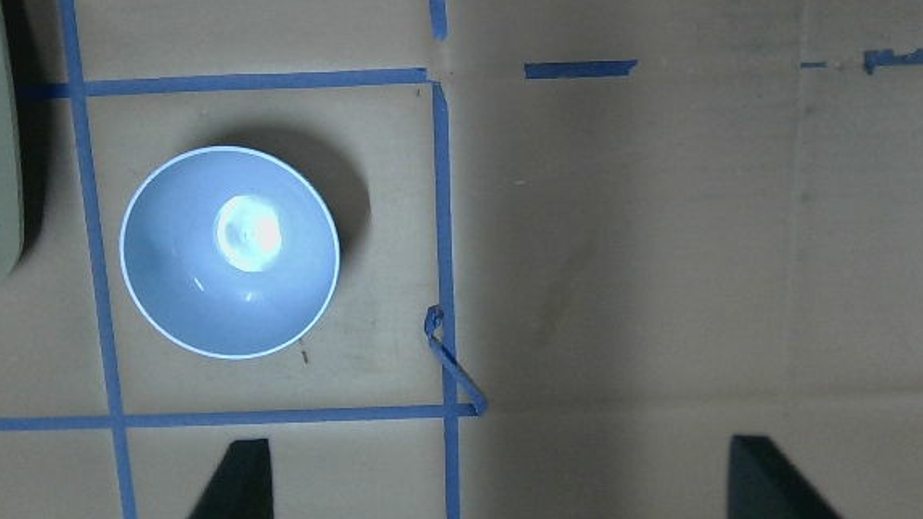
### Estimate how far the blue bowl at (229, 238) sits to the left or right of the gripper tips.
left by 162 mm

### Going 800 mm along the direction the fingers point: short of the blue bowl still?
no

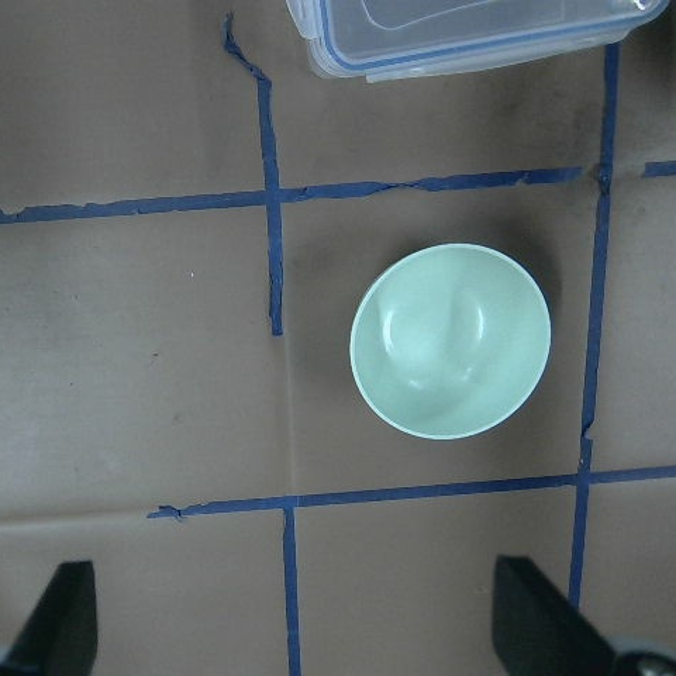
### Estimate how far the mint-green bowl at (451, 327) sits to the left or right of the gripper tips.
right by 143 mm

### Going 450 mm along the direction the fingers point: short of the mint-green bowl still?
no

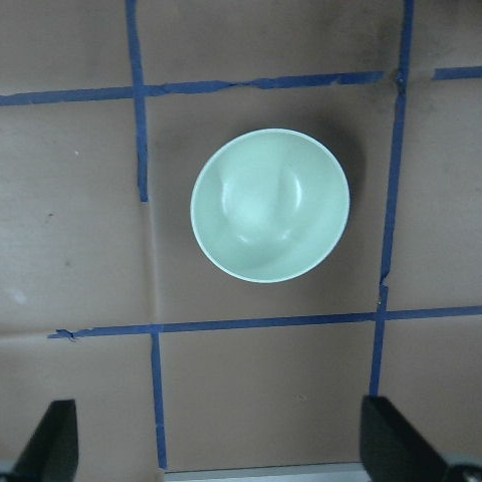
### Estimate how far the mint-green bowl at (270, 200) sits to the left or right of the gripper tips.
right by 72 mm

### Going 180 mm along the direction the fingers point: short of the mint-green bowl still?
yes

